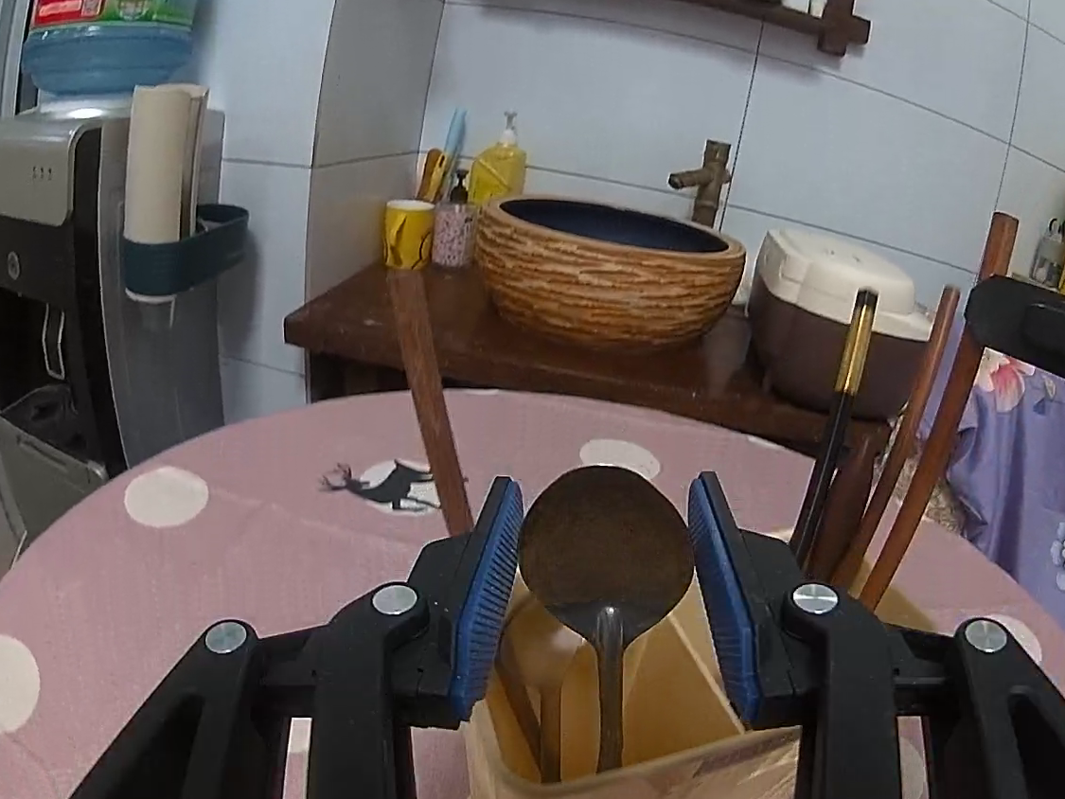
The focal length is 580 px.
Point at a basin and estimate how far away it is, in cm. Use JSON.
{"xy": [606, 266], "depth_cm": 65.4}
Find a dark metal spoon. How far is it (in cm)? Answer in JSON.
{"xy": [606, 550], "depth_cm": 11.0}
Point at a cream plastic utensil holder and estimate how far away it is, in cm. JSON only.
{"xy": [634, 796], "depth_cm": 10.6}
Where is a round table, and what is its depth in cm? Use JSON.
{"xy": [227, 559], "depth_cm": 29.0}
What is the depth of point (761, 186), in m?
1.034
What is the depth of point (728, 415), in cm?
66.5
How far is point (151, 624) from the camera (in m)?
0.223
